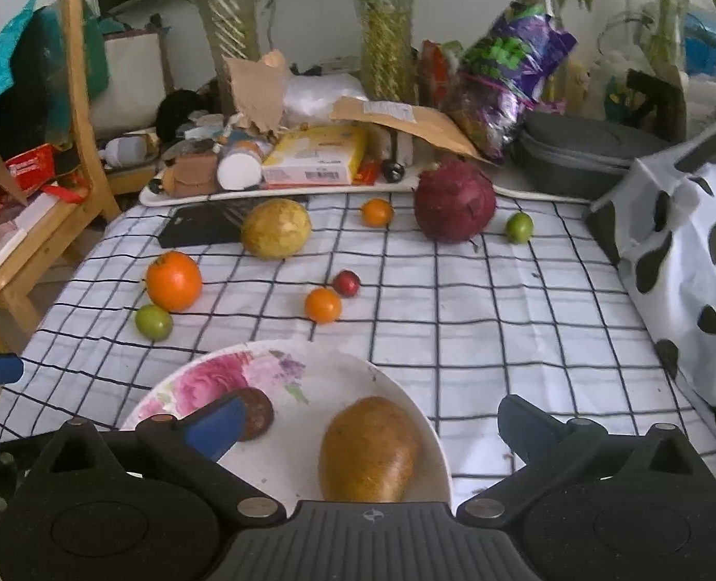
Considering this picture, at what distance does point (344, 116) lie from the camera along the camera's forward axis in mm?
377

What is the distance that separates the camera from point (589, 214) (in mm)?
351

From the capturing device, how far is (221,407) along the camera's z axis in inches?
4.39

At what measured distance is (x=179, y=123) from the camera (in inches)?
30.81

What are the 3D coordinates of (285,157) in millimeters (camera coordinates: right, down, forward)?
(-88, -161, 445)

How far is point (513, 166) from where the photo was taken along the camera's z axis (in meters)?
0.415

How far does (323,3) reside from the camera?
0.812m

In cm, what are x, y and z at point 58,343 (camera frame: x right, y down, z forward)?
(-30.3, 5.0, 30.2)

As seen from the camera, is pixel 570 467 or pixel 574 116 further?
pixel 574 116

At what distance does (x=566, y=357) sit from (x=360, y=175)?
310 millimetres

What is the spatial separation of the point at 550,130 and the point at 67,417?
54.2cm

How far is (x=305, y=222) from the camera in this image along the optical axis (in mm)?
339

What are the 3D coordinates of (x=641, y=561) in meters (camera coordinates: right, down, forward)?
(0.040, 0.038, 0.033)

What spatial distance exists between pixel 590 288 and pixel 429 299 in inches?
5.69

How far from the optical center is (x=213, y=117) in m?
0.652

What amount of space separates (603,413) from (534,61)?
0.386 m

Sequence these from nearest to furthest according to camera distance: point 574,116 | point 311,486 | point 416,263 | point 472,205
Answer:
point 311,486, point 472,205, point 416,263, point 574,116

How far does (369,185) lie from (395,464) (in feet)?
1.075

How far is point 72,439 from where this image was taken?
67 mm

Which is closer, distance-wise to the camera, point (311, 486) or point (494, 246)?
point (311, 486)

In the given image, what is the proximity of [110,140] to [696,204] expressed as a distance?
44.28 inches

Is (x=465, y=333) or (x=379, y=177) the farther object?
(x=379, y=177)

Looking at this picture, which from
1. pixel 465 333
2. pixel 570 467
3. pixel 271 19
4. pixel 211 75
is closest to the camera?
pixel 570 467
